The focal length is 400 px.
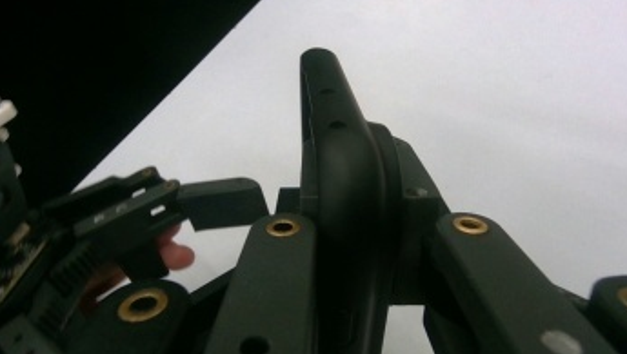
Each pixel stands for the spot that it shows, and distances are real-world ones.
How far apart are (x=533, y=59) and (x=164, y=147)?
1.169 feet

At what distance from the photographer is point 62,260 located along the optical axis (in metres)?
0.16

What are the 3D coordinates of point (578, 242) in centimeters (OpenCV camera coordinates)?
(13.8, 3.4, 20.1)

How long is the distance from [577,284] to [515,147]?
92 mm

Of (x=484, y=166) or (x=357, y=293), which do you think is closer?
(x=357, y=293)

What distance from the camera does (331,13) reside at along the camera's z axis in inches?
17.42

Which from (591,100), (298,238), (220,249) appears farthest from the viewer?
(220,249)

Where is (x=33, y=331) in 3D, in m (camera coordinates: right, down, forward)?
(-0.095, 0.052, 0.136)

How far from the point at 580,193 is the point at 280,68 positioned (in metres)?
0.30

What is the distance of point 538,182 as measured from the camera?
22.9 centimetres

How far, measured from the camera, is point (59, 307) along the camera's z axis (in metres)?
0.15

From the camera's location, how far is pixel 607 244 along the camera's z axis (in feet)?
0.64

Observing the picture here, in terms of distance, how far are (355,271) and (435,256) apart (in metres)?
0.01

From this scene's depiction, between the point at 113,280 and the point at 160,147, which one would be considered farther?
the point at 160,147

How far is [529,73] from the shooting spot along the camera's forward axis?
0.909ft

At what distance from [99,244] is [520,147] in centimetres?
24.0

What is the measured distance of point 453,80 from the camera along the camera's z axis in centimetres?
30.5

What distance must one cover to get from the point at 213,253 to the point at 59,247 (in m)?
0.15

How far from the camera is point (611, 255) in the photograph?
19.1 cm

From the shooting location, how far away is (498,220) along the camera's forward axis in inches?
8.88

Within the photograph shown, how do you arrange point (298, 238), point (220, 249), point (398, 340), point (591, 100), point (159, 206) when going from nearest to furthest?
point (298, 238)
point (159, 206)
point (398, 340)
point (591, 100)
point (220, 249)

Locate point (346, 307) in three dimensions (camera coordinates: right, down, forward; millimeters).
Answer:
(7, 26, 79)

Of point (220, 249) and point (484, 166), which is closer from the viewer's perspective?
point (484, 166)
